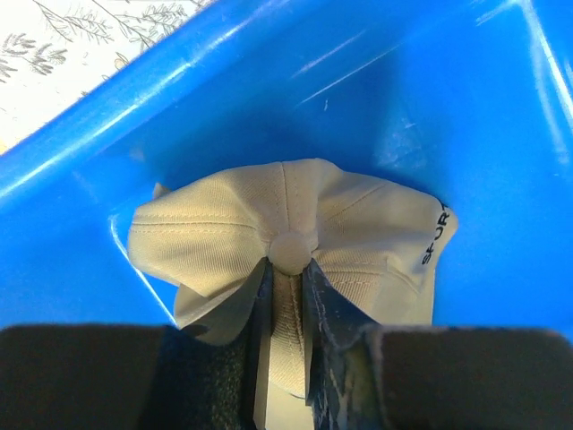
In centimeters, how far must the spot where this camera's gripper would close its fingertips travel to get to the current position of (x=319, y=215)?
3.1

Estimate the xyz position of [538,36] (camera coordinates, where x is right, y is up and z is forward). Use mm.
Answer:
(145, 107, 202)

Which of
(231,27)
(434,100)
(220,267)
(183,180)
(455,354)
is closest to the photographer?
(455,354)

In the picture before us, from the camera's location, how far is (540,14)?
0.197m

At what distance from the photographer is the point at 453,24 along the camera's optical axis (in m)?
0.205

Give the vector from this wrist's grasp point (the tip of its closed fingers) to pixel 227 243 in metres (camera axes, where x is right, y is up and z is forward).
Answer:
(-0.028, 0.007, 0.012)

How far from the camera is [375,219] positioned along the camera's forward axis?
0.185 m

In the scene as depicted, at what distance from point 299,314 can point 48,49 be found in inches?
9.88

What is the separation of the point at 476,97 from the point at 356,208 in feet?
0.377

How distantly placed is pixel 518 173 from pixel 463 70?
0.077 meters

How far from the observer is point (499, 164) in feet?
0.746

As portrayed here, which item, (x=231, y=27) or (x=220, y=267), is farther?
(x=220, y=267)

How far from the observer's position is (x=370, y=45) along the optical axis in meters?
0.205

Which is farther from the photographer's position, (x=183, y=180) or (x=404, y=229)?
(x=183, y=180)

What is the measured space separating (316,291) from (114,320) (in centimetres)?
20.8

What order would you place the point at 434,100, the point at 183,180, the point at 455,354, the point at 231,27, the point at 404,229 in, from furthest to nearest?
the point at 183,180 > the point at 434,100 > the point at 404,229 > the point at 231,27 > the point at 455,354

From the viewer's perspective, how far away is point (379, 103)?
22.3 centimetres

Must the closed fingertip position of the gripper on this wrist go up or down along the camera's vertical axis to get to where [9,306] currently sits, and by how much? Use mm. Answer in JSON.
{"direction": "down", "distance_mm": 31}

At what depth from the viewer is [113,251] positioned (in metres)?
0.262

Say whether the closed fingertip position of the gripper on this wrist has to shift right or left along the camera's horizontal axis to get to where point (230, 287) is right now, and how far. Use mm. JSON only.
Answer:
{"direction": "left", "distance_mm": 26}

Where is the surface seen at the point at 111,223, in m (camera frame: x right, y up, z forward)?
(-0.133, -0.003, 0.259)

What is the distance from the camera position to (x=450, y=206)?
0.782ft

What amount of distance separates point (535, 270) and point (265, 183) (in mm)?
212

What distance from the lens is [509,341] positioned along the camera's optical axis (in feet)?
0.106

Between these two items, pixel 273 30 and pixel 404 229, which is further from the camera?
pixel 404 229

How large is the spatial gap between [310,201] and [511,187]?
0.158 m

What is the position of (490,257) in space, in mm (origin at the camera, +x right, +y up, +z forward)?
(142, -27, 247)
